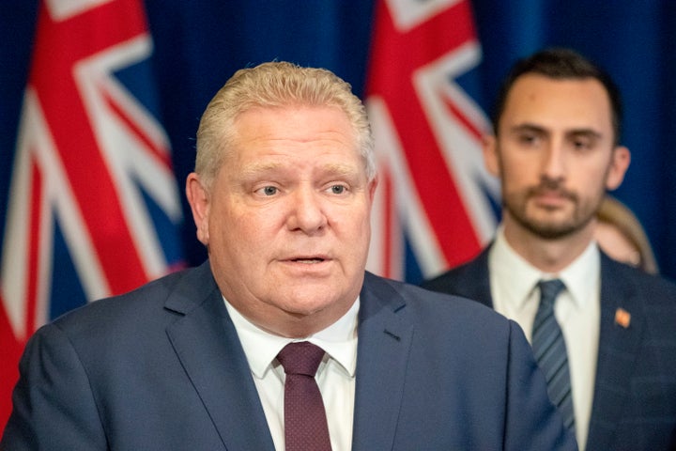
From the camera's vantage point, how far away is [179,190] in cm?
696

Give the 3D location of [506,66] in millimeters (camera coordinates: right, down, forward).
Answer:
(570, -538, 7633)

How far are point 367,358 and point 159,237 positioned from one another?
2670mm

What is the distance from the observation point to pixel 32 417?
3.92 m

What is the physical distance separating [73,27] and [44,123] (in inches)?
12.2

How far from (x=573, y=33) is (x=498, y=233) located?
1.51 meters

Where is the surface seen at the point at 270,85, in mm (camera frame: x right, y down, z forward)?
(-124, -259, 4172)

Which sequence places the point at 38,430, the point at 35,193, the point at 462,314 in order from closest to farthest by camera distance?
1. the point at 38,430
2. the point at 462,314
3. the point at 35,193

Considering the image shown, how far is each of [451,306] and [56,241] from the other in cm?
231

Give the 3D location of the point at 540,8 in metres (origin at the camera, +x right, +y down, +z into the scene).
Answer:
(0.69, -0.73, 7.65)

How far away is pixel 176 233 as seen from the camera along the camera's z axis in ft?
22.6

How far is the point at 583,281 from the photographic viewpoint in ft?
20.5

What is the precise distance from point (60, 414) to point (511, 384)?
0.94 m

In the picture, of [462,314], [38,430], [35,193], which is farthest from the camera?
[35,193]

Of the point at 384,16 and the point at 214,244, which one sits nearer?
the point at 214,244

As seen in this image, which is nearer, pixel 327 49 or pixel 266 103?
pixel 266 103

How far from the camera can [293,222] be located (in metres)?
3.98

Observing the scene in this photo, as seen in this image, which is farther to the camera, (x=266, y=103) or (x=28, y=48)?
(x=28, y=48)

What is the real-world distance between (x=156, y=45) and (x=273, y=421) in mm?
2976

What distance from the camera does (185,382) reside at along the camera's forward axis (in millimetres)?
4055

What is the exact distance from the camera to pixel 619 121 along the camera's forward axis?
6.60 metres

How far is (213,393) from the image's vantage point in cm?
403

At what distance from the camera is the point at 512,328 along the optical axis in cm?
456
